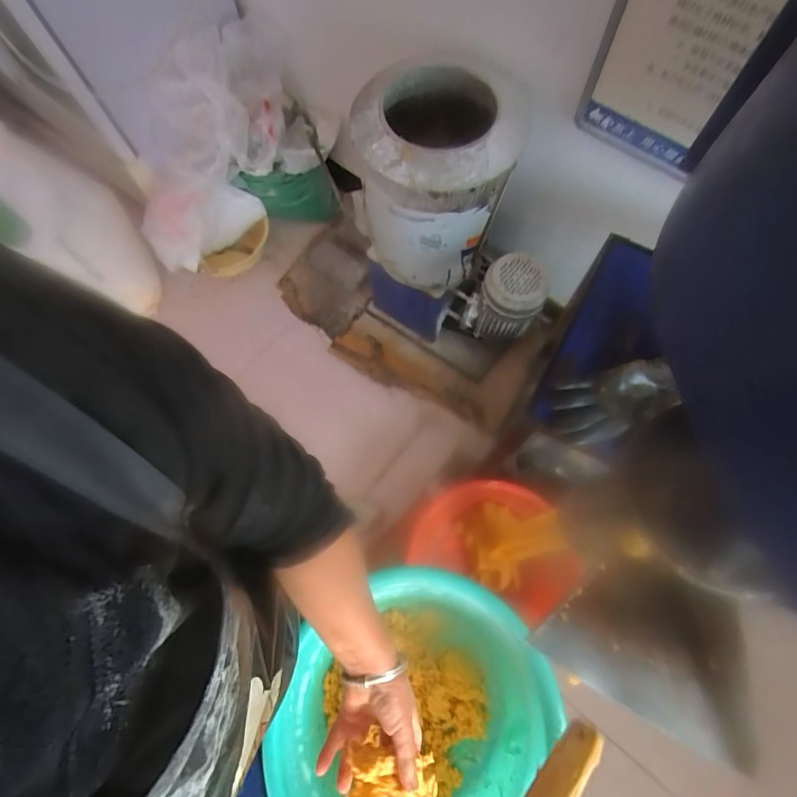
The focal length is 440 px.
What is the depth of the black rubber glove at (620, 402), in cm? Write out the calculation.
Edge pixels: (545, 424), (675, 384)
Real size ≈ 21.6 cm
Size in the image = sqrt((675 - 545)^2 + (424 - 384)^2) = 136 px
Depth = focal length * real size / size in the image = 440 * 21.6 / 136 = 69.9 cm
